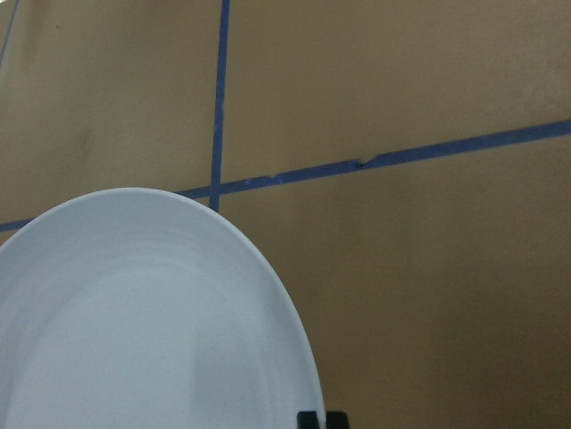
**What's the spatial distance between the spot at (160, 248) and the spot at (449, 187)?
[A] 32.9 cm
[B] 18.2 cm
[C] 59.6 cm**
B

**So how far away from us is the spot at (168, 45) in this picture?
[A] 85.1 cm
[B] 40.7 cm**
B

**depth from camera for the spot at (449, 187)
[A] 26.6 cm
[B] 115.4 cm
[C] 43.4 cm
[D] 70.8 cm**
A

